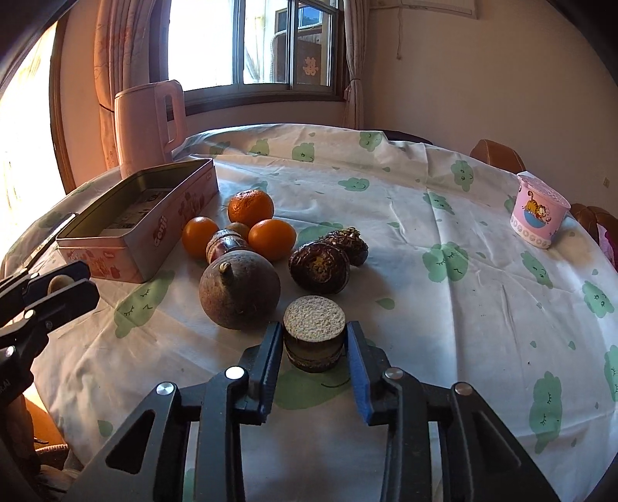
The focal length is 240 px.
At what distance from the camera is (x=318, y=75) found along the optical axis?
168.0 cm

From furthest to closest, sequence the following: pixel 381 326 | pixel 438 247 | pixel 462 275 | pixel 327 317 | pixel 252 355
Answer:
pixel 438 247
pixel 462 275
pixel 381 326
pixel 327 317
pixel 252 355

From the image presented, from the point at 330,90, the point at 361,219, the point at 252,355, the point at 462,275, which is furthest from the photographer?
the point at 330,90

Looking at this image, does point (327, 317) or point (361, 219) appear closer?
point (327, 317)

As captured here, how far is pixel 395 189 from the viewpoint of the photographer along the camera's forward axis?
12.45 inches

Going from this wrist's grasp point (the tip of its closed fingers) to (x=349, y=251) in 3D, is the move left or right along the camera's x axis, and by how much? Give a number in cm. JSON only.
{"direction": "right", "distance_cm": 2.6}

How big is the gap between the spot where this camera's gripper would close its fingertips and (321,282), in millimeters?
37

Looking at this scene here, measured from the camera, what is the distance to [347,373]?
12.0cm

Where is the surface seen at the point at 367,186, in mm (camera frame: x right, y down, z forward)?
(81, -115, 324)

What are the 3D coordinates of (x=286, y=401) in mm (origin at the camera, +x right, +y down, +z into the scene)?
(-13, 70, 107)

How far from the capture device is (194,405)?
0.063 metres

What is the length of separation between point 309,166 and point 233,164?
0.462 ft

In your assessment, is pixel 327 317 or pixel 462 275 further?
pixel 462 275

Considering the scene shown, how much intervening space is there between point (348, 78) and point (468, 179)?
2.187 m

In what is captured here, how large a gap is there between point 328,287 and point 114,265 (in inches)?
7.22

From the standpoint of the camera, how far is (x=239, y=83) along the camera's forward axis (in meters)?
1.139

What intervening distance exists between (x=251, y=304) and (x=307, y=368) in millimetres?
45

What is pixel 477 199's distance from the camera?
31.5 cm

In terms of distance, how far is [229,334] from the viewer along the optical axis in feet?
0.448

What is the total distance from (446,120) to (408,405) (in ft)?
8.294

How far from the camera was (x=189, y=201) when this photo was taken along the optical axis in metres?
0.233

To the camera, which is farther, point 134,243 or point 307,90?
point 307,90

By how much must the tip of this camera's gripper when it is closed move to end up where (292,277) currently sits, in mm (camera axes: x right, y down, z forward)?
(-16, -28, 48)

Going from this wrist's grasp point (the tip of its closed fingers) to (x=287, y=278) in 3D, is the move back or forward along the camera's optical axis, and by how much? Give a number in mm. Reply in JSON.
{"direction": "forward", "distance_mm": 47}

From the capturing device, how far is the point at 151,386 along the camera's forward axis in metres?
0.103

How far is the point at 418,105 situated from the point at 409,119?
19.4 centimetres

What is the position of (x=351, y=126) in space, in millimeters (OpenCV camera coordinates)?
(392, -1378, 2029)
